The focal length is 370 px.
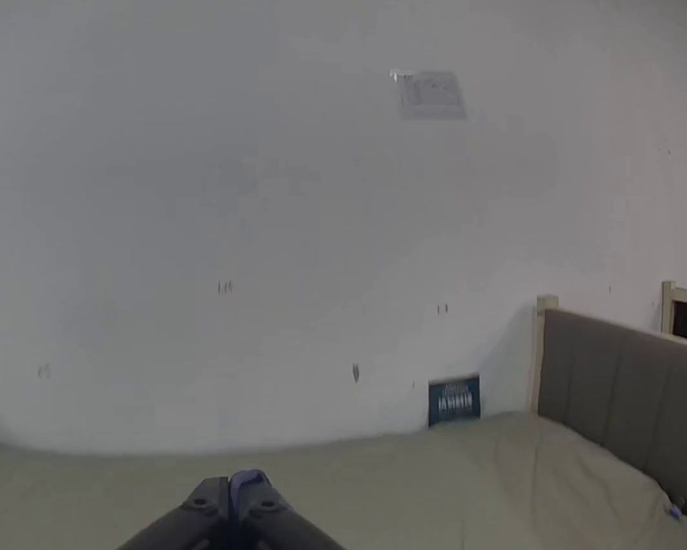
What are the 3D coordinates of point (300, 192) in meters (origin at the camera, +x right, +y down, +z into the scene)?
(-0.110, -0.225, 0.984)

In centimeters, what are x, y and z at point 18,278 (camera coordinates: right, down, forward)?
(-98.9, -2.3, 82.6)

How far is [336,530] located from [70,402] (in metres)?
0.890

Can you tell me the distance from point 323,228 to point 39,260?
0.860m

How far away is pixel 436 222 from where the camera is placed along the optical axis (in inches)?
41.55

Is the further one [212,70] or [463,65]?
[463,65]

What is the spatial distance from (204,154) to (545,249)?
1.080 m

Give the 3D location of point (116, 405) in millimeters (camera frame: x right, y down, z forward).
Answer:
(-658, 383, 890)

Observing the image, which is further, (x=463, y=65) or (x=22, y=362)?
(x=463, y=65)

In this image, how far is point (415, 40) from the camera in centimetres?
104.5

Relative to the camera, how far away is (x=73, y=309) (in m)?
0.866

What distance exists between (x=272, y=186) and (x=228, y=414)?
0.651 meters

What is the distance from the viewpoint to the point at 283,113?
97.3cm

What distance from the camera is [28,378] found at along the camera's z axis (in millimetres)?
832

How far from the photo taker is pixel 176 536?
6.1 cm

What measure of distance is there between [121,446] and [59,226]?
2.356ft

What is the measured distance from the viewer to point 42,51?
81.7cm

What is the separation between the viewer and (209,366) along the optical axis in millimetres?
942

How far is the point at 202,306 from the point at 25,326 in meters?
0.608

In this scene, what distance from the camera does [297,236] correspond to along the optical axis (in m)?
0.984

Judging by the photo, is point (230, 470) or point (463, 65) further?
point (463, 65)
